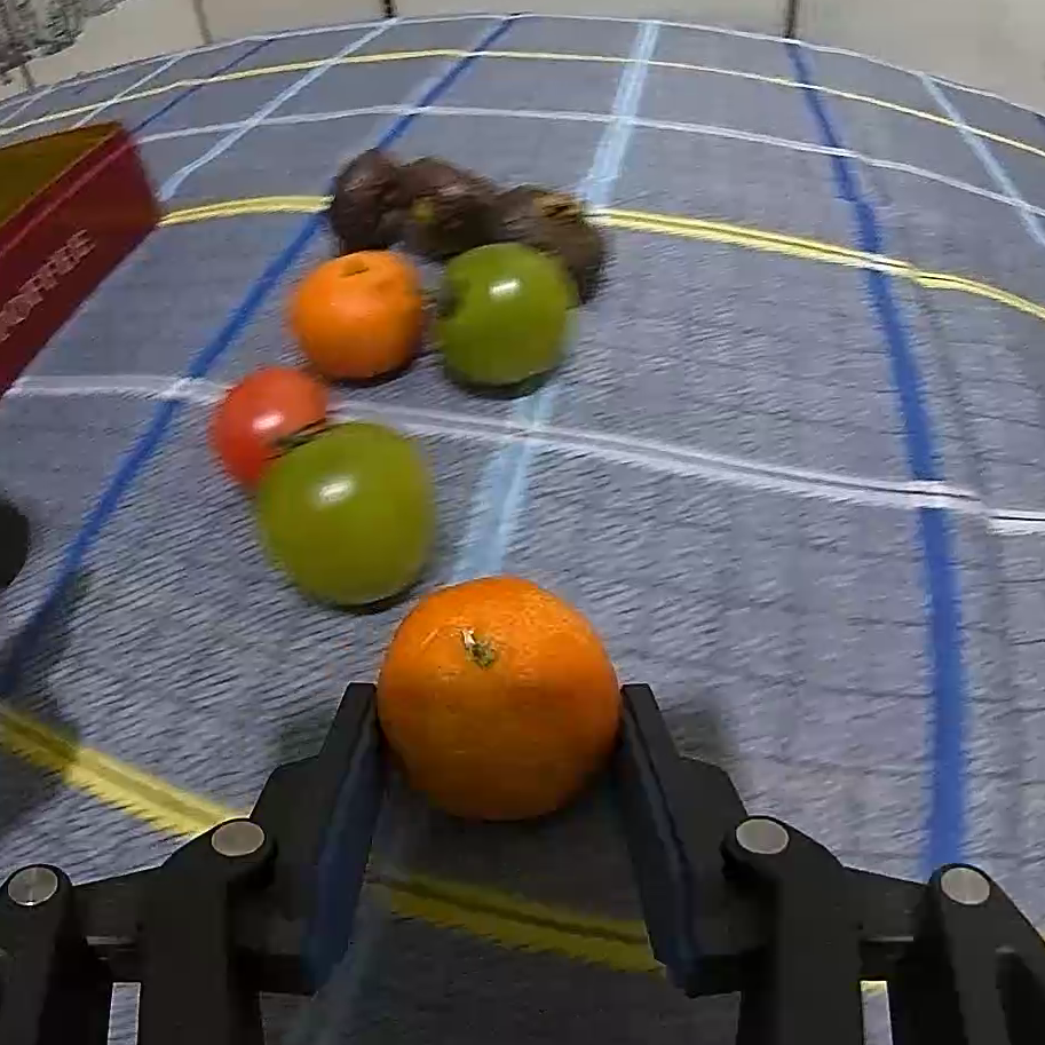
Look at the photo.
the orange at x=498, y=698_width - 0.037 metres
